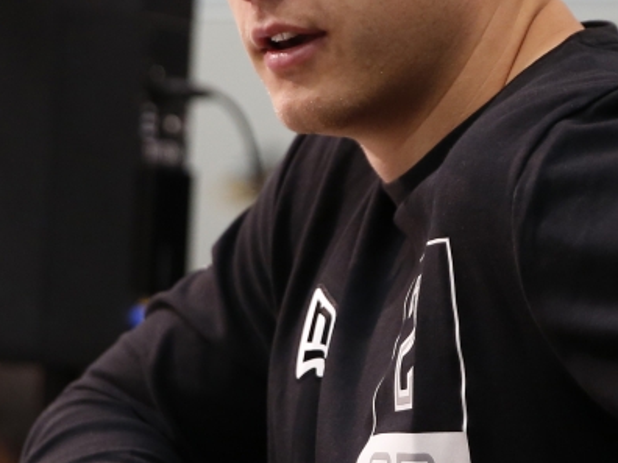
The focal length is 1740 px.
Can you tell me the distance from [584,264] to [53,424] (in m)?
0.52

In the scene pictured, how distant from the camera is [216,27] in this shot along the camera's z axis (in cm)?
420

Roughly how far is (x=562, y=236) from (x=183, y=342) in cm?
46

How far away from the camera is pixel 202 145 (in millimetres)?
4175

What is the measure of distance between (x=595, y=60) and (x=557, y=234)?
0.17 meters

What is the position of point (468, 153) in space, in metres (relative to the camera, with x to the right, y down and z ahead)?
(0.09, -0.04, 0.96)

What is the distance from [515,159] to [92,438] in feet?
1.40

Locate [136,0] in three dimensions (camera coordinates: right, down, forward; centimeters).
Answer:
(-17, -23, 174)

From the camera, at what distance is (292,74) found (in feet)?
3.51

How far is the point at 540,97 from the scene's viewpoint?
0.96 meters

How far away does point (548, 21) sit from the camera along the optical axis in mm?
1115

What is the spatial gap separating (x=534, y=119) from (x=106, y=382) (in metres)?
0.47

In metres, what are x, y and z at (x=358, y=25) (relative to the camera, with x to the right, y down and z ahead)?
(0.03, -0.12, 1.05)

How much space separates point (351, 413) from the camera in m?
1.03

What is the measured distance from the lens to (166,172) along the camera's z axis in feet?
6.13

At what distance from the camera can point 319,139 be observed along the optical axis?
1.30 m

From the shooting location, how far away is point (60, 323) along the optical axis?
175 cm
